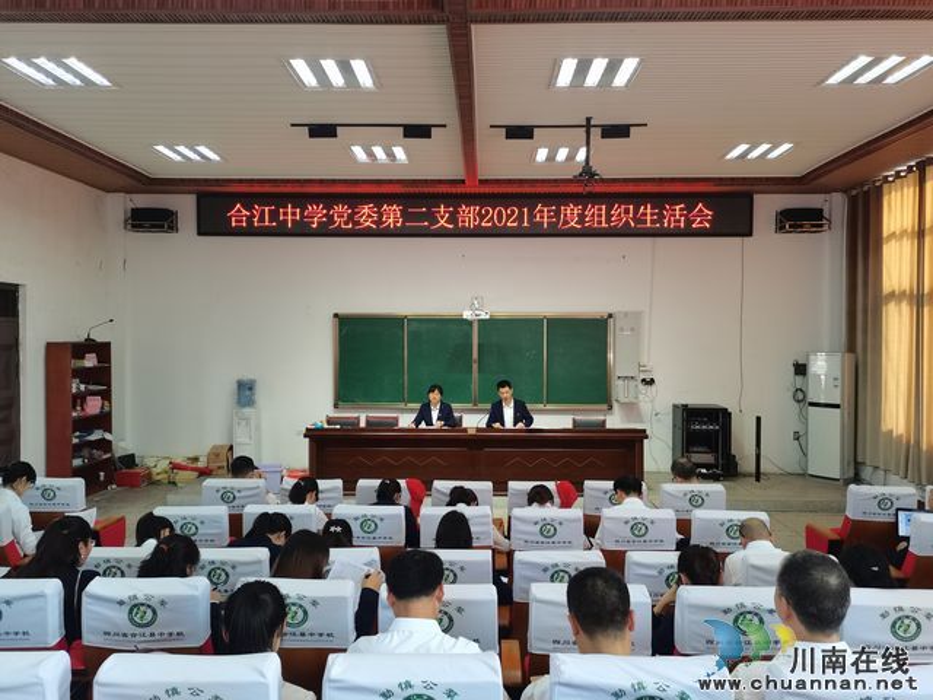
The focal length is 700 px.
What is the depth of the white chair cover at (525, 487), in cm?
490.8
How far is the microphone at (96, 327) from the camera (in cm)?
850.0
